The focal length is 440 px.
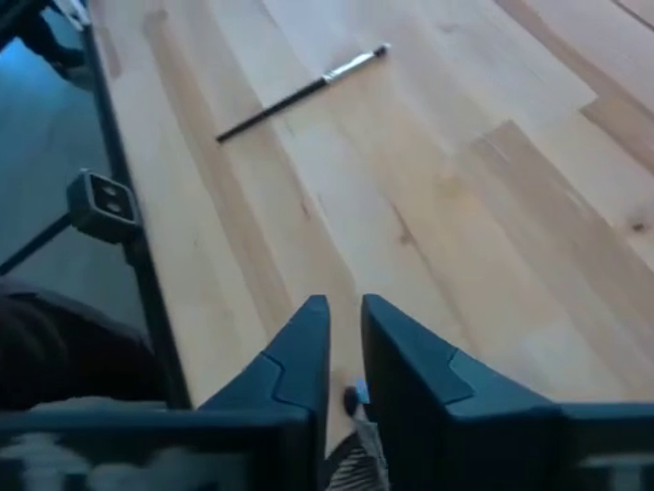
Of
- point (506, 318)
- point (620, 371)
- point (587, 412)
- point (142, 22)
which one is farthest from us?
point (142, 22)

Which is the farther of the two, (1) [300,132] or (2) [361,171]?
(1) [300,132]

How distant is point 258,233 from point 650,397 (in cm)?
24.5

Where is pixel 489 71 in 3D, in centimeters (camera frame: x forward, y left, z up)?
(29.2, -10.6, 11.3)

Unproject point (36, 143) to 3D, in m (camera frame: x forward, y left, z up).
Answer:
(2.056, 1.397, 0.488)

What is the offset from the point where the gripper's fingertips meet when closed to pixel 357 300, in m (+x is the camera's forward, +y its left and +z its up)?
(0.170, -0.013, -0.017)

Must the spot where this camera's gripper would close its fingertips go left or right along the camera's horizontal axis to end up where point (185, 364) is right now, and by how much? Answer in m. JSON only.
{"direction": "left", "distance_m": 0.108}

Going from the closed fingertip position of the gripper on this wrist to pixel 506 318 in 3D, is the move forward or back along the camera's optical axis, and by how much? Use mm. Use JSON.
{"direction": "forward", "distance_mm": 133}

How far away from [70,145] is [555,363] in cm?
218.3

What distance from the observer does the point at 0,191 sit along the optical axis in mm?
2050

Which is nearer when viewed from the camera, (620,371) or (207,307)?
(620,371)

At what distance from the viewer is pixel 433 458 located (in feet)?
0.21

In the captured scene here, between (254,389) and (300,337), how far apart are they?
0.02m

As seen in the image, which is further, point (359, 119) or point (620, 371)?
point (359, 119)

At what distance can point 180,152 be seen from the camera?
38.8 centimetres

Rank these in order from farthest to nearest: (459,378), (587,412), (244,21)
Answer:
(244,21) → (459,378) → (587,412)

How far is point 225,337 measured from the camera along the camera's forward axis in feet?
1.02

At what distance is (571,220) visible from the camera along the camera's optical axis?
245mm

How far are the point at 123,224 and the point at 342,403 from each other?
0.737 ft

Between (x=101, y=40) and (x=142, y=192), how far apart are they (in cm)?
24.6

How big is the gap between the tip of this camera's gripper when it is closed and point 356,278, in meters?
0.18

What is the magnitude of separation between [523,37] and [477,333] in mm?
193

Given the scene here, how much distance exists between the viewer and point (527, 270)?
24.6 cm

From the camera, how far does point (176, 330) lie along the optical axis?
328 mm

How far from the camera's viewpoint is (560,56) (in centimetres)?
27.6

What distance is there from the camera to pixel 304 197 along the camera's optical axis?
31.9 centimetres

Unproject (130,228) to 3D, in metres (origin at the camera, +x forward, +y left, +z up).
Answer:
(0.358, 0.162, 0.014)
